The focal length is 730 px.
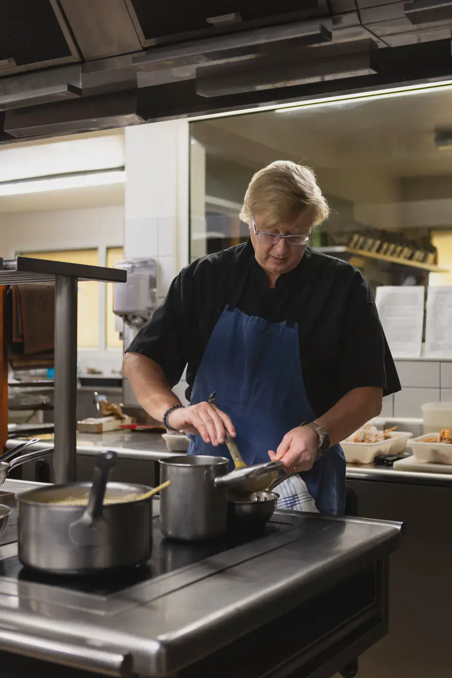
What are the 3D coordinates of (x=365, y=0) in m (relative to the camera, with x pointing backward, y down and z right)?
(-1.22, -0.57, 0.23)

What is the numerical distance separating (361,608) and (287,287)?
1001 mm

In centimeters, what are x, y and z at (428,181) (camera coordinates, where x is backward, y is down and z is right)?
(-343, -74, 96)

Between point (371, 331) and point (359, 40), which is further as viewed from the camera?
point (371, 331)

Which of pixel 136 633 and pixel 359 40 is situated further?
pixel 359 40

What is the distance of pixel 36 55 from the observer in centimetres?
155

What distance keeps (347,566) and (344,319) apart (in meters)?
0.97

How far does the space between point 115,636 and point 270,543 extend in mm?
457

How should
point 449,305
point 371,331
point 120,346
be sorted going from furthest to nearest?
point 120,346, point 449,305, point 371,331

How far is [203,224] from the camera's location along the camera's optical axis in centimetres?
408

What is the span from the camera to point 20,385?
508 cm

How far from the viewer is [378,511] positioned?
9.34 ft

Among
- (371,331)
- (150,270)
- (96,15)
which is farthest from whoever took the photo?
(150,270)

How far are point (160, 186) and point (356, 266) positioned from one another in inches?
49.6

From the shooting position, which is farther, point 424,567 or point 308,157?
point 308,157

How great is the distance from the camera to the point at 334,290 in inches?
80.3

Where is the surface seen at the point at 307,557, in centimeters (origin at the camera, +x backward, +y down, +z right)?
(-114, 34, 13)

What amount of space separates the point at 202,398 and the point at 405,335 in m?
1.70

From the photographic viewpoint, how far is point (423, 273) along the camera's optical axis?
3.44 meters

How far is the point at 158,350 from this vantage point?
82.7 inches

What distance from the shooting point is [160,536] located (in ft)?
4.24

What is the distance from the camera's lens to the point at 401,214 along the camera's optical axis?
3.47 m

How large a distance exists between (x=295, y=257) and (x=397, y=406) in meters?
1.72
